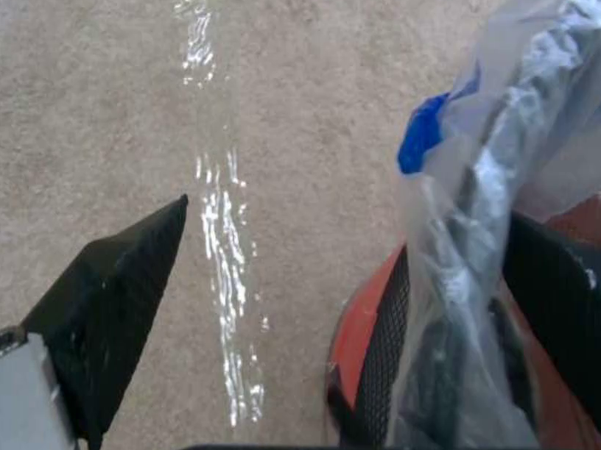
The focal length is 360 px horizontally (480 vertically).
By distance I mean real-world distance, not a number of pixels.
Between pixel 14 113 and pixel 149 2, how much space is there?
0.459 ft

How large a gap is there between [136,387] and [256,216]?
0.148 m

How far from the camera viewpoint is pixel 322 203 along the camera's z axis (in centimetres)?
34.1

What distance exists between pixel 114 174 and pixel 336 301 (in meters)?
0.216

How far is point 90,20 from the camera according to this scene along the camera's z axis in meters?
0.338

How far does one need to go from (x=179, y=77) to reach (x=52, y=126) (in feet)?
0.372

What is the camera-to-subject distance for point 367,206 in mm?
344

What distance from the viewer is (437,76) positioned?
364 millimetres

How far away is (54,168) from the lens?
12.39 inches

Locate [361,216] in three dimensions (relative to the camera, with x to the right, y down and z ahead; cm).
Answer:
(5.9, -0.7, 34.3)

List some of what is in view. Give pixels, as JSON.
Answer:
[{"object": "bin", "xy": [370, 331]}]

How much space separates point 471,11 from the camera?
1.235 ft

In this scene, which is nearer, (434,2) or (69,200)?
(69,200)

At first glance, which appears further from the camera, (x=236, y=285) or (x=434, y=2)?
(x=434, y=2)

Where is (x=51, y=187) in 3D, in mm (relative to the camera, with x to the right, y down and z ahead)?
(-212, -24, 312)

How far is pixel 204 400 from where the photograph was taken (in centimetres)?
31.1

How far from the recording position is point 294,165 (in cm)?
34.3
